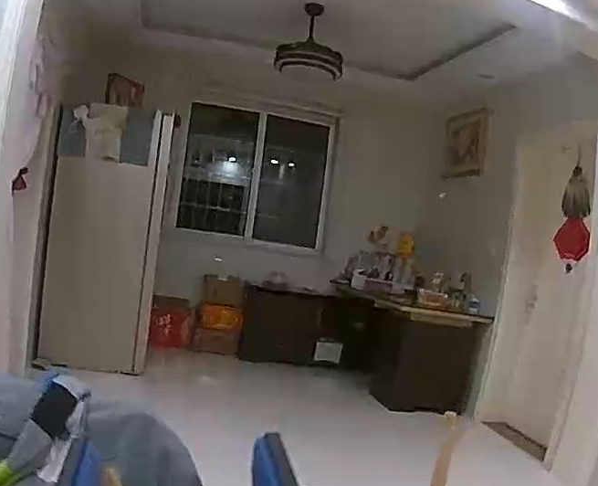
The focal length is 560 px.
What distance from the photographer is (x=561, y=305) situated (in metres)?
3.36

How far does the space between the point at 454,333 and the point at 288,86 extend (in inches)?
97.94

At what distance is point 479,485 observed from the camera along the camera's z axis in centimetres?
247.6

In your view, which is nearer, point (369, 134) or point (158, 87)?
point (158, 87)

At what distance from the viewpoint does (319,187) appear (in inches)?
191.64

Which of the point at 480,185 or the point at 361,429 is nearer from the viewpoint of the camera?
the point at 361,429

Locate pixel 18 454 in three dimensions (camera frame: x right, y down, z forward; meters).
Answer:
(-0.293, 0.225, 0.513)

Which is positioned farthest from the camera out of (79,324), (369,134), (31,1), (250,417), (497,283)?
(369,134)

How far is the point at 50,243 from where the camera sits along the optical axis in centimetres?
326.7

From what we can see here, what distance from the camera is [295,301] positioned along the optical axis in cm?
448.0

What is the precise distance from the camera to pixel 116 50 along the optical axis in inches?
167.84

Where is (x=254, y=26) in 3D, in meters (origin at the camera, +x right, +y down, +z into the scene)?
(-0.273, -1.635, 4.036)

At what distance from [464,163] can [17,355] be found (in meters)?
3.57

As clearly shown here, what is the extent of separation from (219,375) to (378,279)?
1616 millimetres

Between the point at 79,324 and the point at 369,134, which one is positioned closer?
the point at 79,324

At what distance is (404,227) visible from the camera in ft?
16.42

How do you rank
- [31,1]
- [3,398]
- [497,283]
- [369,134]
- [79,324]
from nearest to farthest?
[3,398], [31,1], [79,324], [497,283], [369,134]

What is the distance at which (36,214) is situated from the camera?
2924 mm

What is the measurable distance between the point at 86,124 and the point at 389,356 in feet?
8.29

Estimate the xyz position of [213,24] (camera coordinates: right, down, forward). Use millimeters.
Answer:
(-585, -1686, 4057)

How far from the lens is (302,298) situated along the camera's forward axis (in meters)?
4.50

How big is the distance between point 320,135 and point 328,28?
1121 mm

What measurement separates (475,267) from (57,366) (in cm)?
301.2
